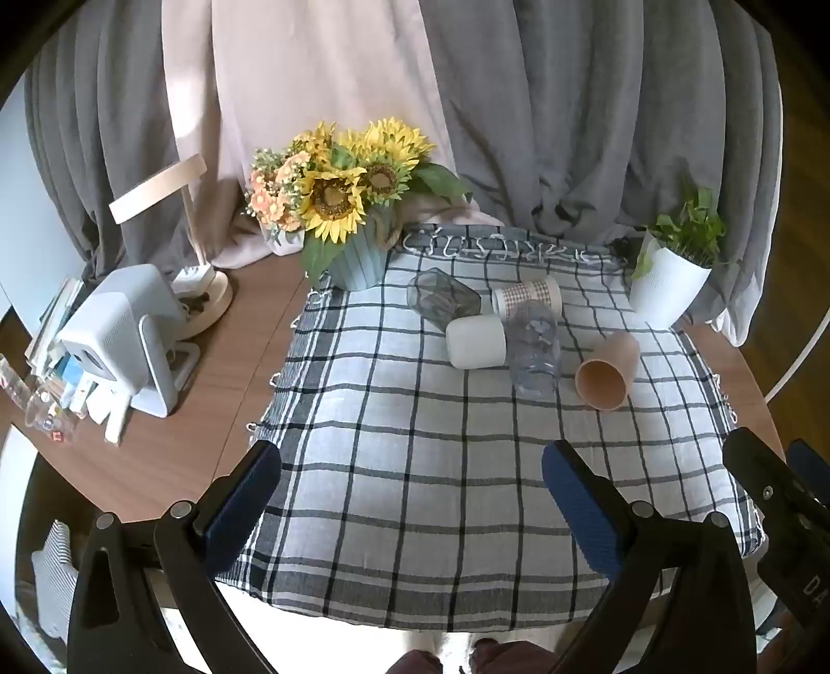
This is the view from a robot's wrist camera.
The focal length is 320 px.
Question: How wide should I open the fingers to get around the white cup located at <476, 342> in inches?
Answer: Best guess: 2.8 inches.

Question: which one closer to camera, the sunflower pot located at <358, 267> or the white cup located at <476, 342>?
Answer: The white cup.

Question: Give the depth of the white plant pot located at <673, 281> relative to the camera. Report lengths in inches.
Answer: Looks like 14.9 inches.

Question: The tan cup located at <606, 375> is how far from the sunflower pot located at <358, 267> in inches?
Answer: Close to 15.8 inches.

